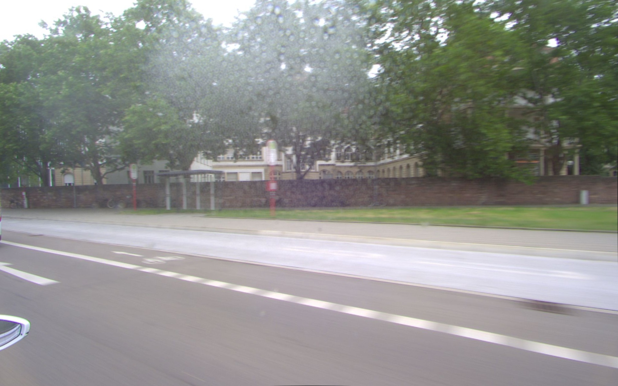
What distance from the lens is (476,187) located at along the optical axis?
26136 millimetres

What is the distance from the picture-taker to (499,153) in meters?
25.1

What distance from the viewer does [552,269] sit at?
19.9 ft

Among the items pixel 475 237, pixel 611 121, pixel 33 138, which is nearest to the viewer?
pixel 475 237

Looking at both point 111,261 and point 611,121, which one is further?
point 611,121

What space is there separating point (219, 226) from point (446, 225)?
861 centimetres

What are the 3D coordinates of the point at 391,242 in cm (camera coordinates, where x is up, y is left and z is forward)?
(-117, -230, 881)

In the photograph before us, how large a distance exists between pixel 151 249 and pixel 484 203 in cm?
2545

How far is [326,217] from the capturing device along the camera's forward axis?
14195 millimetres

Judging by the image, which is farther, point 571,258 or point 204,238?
point 204,238

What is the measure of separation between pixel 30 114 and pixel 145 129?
993cm

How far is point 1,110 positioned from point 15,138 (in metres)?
3.78

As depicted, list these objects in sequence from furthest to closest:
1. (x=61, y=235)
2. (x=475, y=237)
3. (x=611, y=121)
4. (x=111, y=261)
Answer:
(x=611, y=121), (x=61, y=235), (x=475, y=237), (x=111, y=261)

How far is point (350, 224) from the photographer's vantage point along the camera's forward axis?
12290mm

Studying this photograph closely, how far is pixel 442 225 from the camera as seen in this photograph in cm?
1082

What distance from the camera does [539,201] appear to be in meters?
26.2

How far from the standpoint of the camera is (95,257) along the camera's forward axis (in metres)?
8.18

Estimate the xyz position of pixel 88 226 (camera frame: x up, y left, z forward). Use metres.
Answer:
(-1.36, 11.32, 16.24)

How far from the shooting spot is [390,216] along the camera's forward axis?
1416 cm

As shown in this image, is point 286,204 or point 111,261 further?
point 286,204

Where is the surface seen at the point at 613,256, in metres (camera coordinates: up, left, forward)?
(-1.11, -6.16, 6.40)

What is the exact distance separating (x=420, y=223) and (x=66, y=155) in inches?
1427

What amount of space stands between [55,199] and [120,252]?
1276 inches
